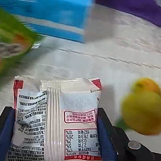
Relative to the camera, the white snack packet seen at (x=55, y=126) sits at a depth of 10.2cm.
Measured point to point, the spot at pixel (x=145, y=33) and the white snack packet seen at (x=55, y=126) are 17.6cm apart.
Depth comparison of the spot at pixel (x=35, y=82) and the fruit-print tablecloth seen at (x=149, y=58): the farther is the fruit-print tablecloth seen at (x=149, y=58).
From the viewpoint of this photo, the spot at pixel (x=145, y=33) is 21.4cm away.
